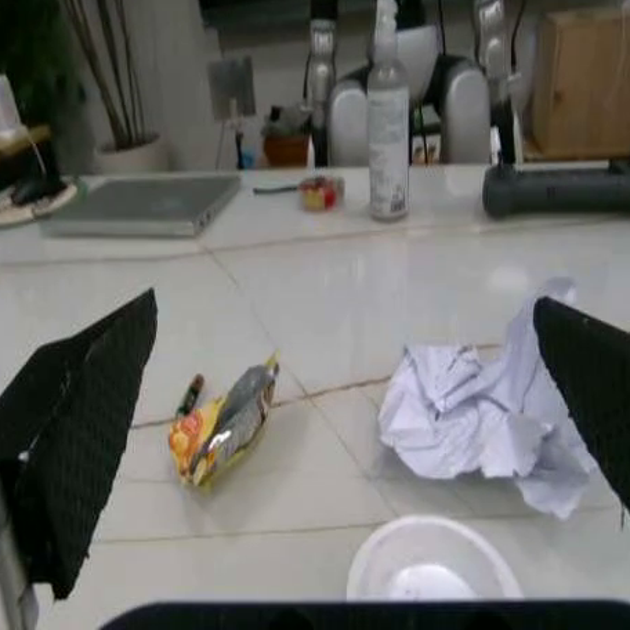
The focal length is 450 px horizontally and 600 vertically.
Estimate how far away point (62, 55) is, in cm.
275.6
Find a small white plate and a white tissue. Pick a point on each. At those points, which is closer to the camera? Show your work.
Small white plate: pixel (420, 557), depth ≈ 27.0 cm
White tissue: pixel (457, 415), depth ≈ 33.3 cm
Depths: 27.0 < 33.3
Closer to the camera: small white plate
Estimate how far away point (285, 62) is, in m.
2.386
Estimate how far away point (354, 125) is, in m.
0.866
